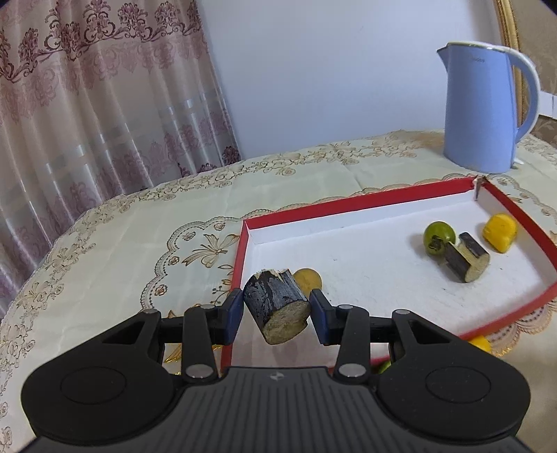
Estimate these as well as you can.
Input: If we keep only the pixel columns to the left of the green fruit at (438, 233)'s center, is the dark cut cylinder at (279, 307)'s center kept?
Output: Yes
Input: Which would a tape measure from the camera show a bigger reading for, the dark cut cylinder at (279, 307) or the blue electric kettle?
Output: The blue electric kettle
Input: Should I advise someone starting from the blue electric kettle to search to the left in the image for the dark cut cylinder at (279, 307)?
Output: Yes
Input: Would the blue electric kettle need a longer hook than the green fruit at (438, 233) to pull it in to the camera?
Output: Yes
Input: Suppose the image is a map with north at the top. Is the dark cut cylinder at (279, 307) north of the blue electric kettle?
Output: No
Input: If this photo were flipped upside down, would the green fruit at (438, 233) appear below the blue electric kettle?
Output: No
